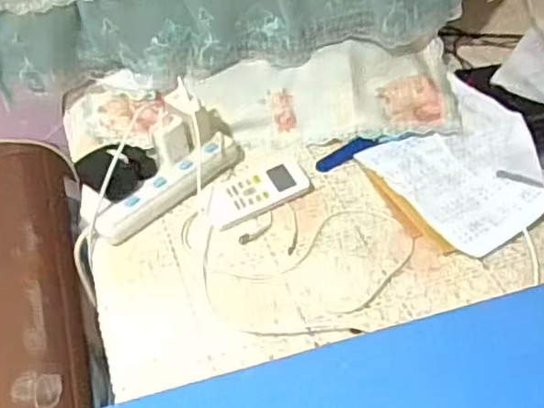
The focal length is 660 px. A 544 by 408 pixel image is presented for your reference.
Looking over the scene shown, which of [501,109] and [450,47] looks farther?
[450,47]

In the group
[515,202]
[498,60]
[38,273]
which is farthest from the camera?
[38,273]

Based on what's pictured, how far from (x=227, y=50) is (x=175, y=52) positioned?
7.4cm

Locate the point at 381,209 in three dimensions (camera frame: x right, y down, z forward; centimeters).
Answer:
(13.4, 0.7, 81.4)

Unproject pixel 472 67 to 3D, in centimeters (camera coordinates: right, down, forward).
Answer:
(29.9, -20.4, 100.0)

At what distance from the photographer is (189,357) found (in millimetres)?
681

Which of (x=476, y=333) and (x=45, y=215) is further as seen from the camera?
(x=45, y=215)

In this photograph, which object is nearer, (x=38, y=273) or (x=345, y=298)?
(x=345, y=298)

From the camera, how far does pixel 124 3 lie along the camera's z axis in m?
0.84

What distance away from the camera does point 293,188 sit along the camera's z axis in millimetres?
818

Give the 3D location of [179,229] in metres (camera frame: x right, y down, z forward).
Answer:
(-0.112, 0.031, 0.795)

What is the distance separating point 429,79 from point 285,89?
206 mm

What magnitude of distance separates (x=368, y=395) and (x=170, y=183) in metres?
0.34

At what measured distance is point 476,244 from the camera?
76.8 cm

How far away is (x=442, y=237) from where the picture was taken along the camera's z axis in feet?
2.56

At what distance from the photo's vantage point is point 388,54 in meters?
0.96

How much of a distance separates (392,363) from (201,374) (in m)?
0.19

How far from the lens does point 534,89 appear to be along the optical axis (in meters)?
0.96

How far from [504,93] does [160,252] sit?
54.3 cm

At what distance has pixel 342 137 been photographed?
2.910 feet

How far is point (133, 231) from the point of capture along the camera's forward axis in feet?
2.58

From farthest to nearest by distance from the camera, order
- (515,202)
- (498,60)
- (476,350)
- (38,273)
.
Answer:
(38,273) → (498,60) → (515,202) → (476,350)
